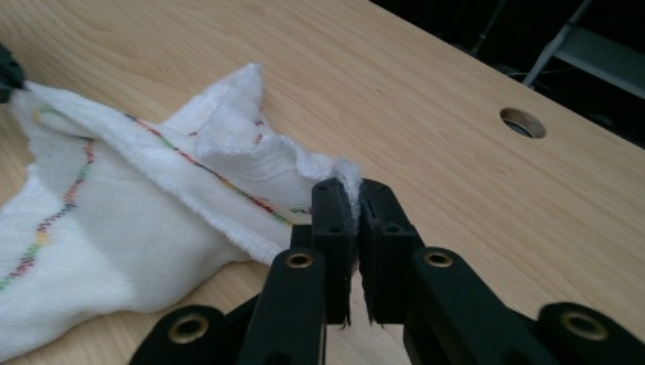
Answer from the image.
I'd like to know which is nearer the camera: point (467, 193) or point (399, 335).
Point (399, 335)

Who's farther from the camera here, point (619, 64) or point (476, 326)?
Point (619, 64)

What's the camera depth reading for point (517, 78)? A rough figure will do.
181 cm

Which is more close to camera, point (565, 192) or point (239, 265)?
Point (239, 265)

